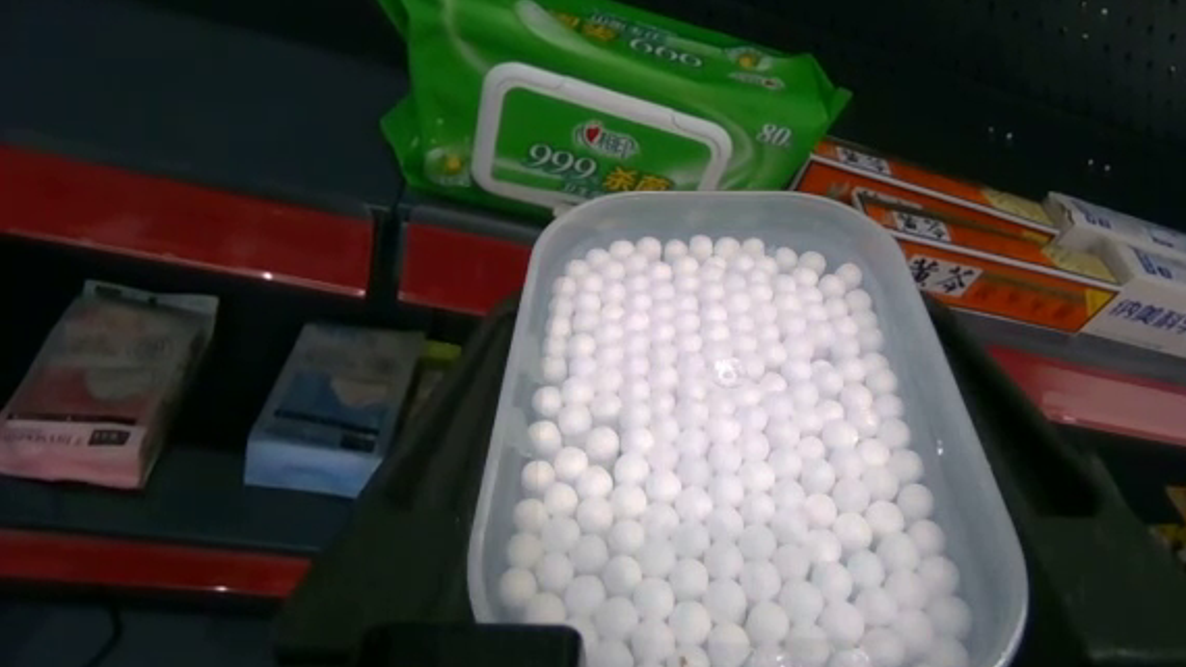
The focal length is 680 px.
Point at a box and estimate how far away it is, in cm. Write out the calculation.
Pixel: (1000, 277)
Opposite edges: (965, 307), (988, 232)
Size in pixels = sqrt((988 - 965)^2 + (307 - 232)^2) = 78 px
Physical size ≈ 4.9 cm
Distance = focal length * physical size / size in pixels = 680 * 4.9 / 78 = 42.7 cm
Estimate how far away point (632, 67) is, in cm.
29.4
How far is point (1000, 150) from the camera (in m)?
0.648
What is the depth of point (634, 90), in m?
0.297
